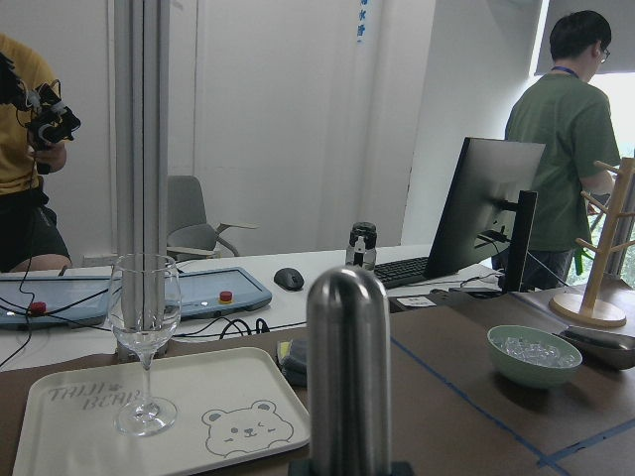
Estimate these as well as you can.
(1) Estimate the distance from the camera to point (393, 71).
Solution: The depth of point (393, 71) is 2.4 m.
(2) Between point (388, 103) and point (407, 391), which is nearer the lens?
Solution: Point (407, 391) and point (388, 103) differ in depth, and the closer of them is point (407, 391).
(3) What's the camera's distance to point (387, 47)?
Solution: The camera depth at point (387, 47) is 2.4 m.
(4) How far does the camera sit from point (210, 127)?
Solution: In this image, the depth of point (210, 127) is roughly 2.5 m.
(5) What is the distance between the camera and point (444, 32)?
Solution: Along the camera's viewing axis, point (444, 32) is 2.2 m out.
(6) Tell me how far into the scene point (303, 37) sits, measured from the camera.
Solution: Seen from the camera, point (303, 37) lies at a depth of 2.6 m.
